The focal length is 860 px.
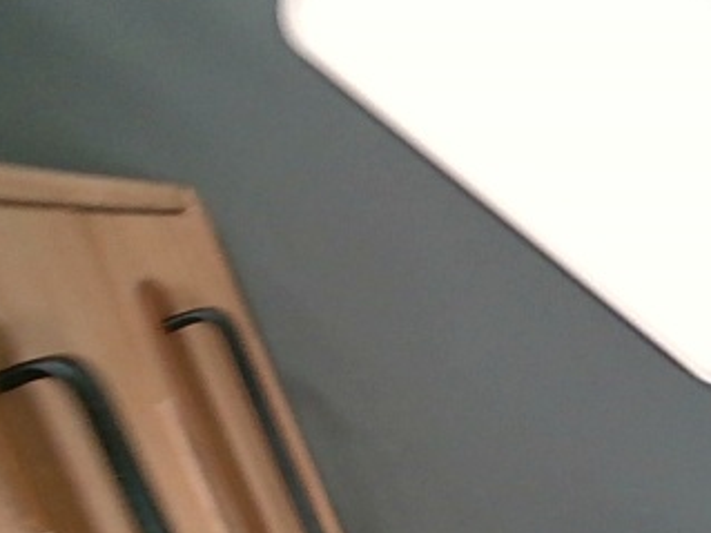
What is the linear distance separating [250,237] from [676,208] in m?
0.272

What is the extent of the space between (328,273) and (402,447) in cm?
12.5

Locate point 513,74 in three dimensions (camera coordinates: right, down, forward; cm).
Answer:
(9.8, -11.8, 53.3)

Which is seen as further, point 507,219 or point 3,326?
point 507,219

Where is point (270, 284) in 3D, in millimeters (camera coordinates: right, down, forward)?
(-54, 12, 574)

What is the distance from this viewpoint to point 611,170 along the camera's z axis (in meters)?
0.525

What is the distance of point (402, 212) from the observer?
55.4 centimetres

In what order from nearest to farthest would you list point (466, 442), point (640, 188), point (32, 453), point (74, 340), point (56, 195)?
point (32, 453) → point (74, 340) → point (56, 195) → point (640, 188) → point (466, 442)

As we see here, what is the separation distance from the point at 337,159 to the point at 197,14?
0.125 m

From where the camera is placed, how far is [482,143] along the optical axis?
0.539 meters

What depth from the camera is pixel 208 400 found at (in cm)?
45.2

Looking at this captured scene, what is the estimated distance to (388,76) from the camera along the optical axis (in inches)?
21.54

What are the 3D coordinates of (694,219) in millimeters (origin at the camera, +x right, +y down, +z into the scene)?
(210, -30, 517)

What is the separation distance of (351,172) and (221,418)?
0.183 metres

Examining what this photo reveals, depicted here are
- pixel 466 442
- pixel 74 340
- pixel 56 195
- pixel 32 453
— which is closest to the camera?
pixel 32 453

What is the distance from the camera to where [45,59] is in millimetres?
592

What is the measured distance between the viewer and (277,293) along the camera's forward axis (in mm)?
574

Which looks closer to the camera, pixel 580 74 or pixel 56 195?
pixel 56 195

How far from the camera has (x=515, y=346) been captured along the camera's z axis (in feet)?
1.789

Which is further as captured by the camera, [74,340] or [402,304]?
[402,304]

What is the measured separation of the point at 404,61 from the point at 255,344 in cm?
20.3

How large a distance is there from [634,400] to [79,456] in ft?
1.143

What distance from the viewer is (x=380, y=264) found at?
559 millimetres
